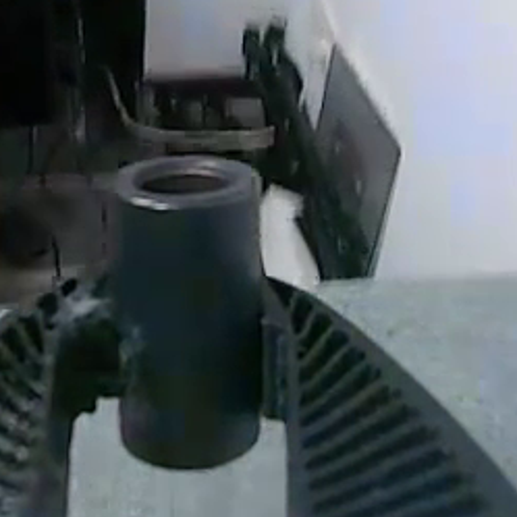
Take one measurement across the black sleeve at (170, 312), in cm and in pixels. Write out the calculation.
Real size: about 1.9 cm
Opposite edges: (115, 312), (262, 312)
Size in pixels = 262 - 115 = 147 px
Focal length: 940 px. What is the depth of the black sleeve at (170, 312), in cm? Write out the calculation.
Distance = focal length * real size / size in pixels = 940 * 1.9 / 147 = 12.1 cm
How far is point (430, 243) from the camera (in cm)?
107.5
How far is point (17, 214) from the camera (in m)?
1.52
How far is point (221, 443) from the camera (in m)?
0.12
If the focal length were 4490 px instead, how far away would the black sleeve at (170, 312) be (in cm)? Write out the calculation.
Distance = focal length * real size / size in pixels = 4490 * 1.9 / 147 = 58.0 cm
